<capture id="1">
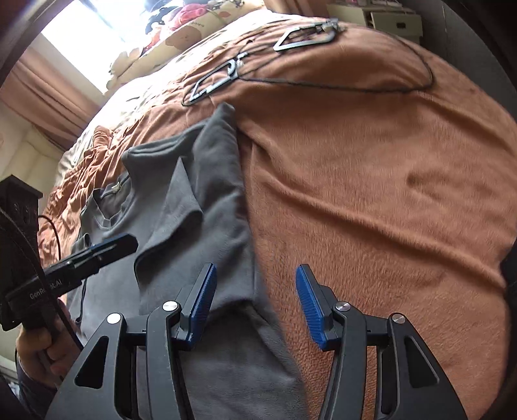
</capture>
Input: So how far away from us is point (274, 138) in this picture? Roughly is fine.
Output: 17 cm
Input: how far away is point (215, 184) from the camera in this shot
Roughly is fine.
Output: 17 cm
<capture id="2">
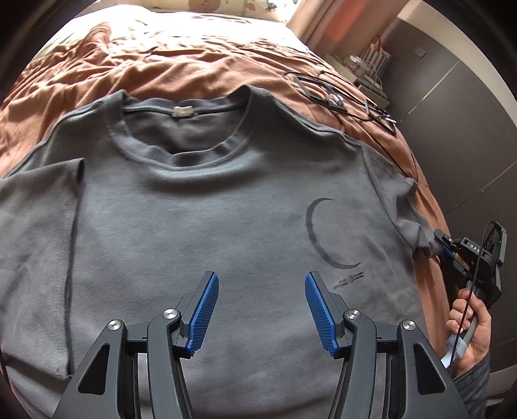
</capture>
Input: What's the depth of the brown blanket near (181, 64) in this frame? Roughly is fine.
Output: 20 cm
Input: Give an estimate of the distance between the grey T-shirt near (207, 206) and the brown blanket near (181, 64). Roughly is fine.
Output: 23 cm
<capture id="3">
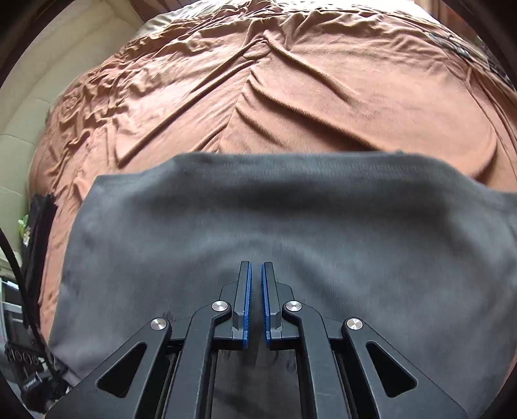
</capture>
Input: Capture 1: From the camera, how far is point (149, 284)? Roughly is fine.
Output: 16 cm
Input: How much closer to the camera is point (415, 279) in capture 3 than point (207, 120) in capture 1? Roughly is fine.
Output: 14 cm
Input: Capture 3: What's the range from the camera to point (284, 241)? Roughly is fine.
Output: 12 cm
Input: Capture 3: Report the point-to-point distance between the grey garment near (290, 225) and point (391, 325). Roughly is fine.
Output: 9 cm
